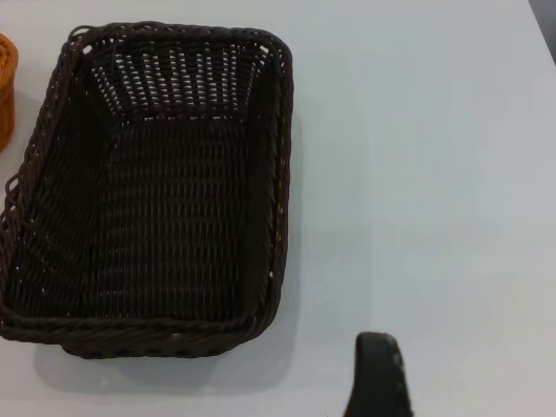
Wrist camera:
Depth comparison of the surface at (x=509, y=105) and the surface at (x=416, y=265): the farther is the surface at (x=509, y=105).
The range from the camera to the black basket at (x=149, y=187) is 62 cm.
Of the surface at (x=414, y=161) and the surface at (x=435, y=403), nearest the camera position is the surface at (x=435, y=403).
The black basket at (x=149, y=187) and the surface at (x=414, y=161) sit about 26 cm from each other.
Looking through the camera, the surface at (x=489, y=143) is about 64 cm away.
